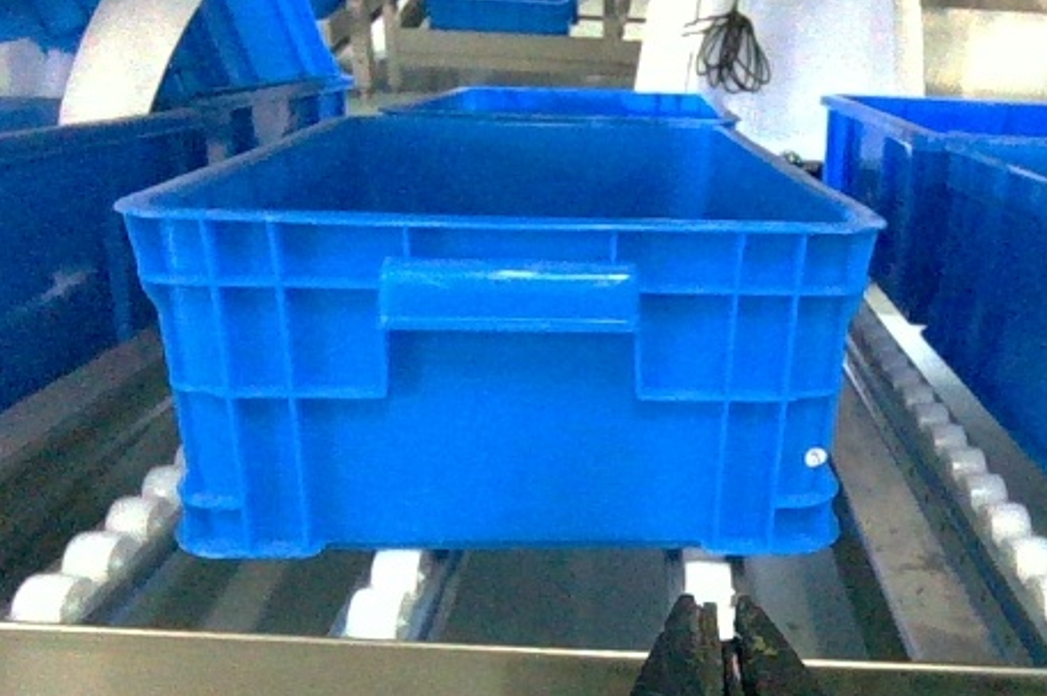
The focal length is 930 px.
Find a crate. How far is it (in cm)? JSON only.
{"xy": [534, 333], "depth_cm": 39.3}
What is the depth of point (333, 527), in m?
0.430
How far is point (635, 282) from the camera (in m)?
0.374
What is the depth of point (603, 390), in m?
0.407
